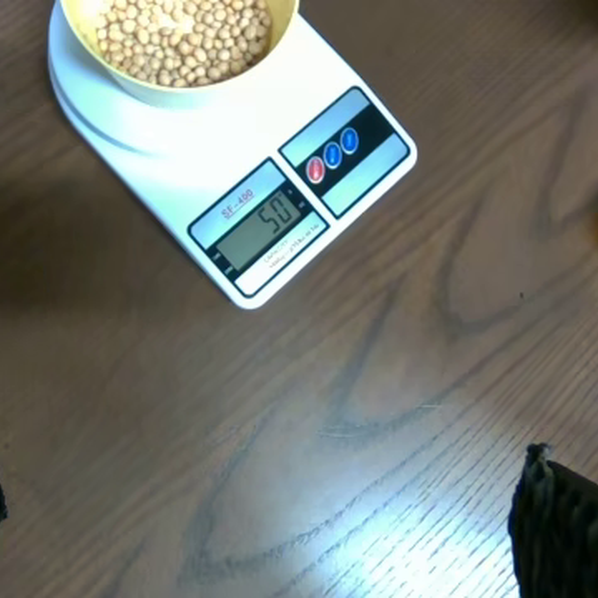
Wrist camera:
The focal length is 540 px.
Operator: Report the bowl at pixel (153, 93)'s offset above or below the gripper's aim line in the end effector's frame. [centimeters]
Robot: up by 4.6
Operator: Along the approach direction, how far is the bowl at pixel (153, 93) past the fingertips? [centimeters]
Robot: 21.7
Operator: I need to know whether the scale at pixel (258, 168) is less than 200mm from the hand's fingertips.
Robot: no
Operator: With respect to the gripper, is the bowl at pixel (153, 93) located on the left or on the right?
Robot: left
